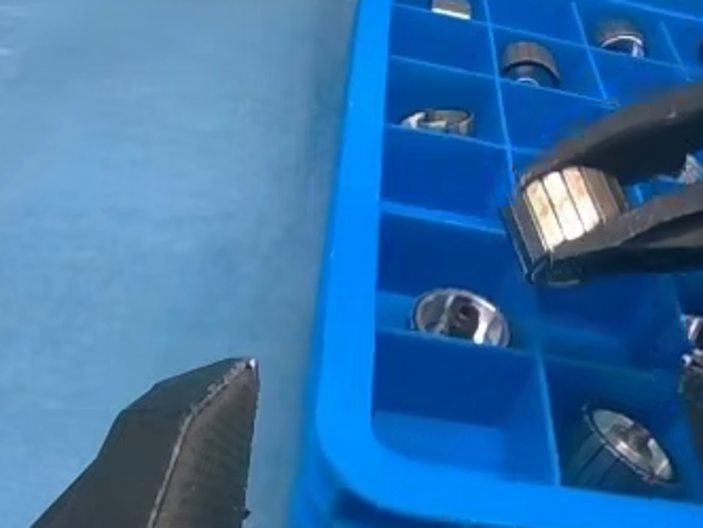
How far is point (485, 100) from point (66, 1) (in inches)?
8.60

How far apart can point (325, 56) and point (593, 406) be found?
0.251 m

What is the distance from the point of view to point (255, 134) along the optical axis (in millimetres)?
353

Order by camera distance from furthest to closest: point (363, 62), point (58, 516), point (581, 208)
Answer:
point (363, 62), point (581, 208), point (58, 516)

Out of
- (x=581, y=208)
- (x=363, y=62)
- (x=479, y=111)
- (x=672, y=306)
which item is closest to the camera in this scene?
(x=581, y=208)

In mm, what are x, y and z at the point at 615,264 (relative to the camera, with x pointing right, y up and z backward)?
(69, 0, -217)

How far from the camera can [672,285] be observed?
0.263 metres

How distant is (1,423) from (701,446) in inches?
7.27

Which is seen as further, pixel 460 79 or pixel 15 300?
pixel 460 79

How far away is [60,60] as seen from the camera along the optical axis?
14.76 inches

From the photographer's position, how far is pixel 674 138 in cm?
23.4

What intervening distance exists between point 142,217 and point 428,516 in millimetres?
174

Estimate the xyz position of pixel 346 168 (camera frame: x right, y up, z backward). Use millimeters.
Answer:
(-2, 28, -249)

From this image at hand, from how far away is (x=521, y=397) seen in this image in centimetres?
22.7

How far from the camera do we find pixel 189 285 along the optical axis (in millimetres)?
274

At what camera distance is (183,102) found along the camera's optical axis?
1.193ft

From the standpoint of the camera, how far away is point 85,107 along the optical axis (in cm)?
34.9

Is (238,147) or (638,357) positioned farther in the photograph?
(238,147)

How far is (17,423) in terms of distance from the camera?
222mm

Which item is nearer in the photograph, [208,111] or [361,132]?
[361,132]

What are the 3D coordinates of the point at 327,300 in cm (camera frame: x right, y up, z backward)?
(-0.6, -0.9, -20.5)

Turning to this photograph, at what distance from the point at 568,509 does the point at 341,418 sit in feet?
0.168

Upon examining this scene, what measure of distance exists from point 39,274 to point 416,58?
20.2cm
